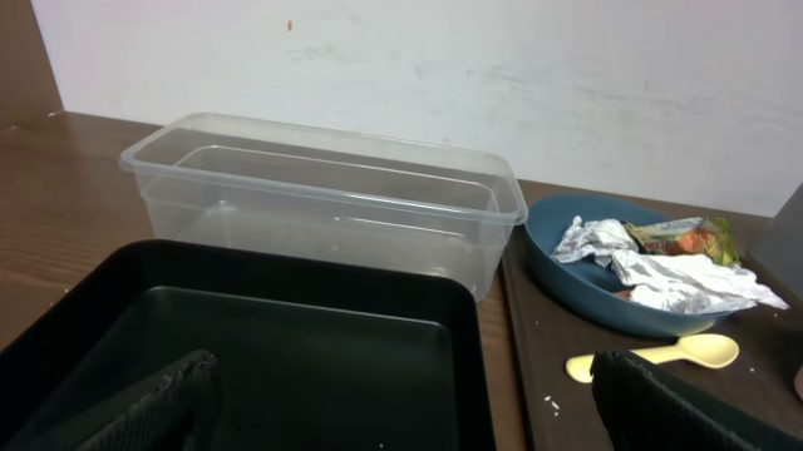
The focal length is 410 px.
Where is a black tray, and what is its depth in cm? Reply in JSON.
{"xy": [341, 342], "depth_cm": 30.5}
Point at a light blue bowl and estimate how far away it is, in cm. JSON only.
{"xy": [584, 286], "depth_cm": 33.2}
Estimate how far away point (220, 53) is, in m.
0.564
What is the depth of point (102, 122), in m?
0.604
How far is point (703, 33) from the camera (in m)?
0.507
